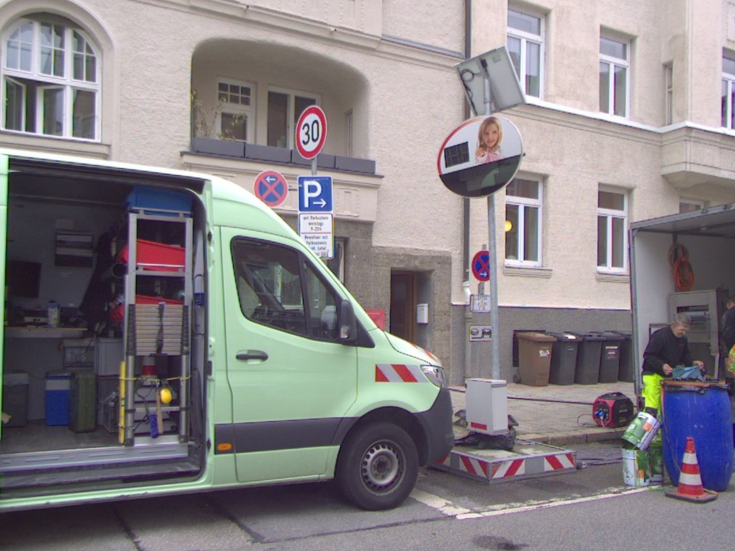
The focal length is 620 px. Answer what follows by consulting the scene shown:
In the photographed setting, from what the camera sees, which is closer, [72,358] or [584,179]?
[72,358]

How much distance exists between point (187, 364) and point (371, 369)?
163cm

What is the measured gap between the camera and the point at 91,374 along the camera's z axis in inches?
207

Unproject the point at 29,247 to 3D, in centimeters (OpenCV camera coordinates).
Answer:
(-302, -24, 534)

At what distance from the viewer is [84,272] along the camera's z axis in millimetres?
5611

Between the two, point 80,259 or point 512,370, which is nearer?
point 80,259

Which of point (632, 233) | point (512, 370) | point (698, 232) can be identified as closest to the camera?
point (632, 233)

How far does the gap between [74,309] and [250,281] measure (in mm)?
2109

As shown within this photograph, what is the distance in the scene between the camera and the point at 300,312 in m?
4.85

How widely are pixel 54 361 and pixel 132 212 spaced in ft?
6.44

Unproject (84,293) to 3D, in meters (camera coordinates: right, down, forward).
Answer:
(-2.60, 0.16, 5.52)

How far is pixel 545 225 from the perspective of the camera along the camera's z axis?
561 inches

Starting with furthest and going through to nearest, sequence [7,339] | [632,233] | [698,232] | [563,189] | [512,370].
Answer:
[563,189]
[512,370]
[698,232]
[632,233]
[7,339]

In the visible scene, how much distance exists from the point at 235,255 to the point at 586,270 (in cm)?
1185

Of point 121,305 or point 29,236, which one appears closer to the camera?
point 121,305

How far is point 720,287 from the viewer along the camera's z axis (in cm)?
869

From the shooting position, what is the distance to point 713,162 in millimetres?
16361

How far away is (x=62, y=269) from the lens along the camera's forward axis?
218 inches

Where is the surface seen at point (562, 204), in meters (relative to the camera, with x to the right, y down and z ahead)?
(4.39, -1.52, 14.53)

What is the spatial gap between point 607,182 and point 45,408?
1370cm

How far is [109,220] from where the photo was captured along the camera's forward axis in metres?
5.56

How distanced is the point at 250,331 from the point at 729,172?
16035 millimetres

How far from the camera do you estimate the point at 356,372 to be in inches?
193
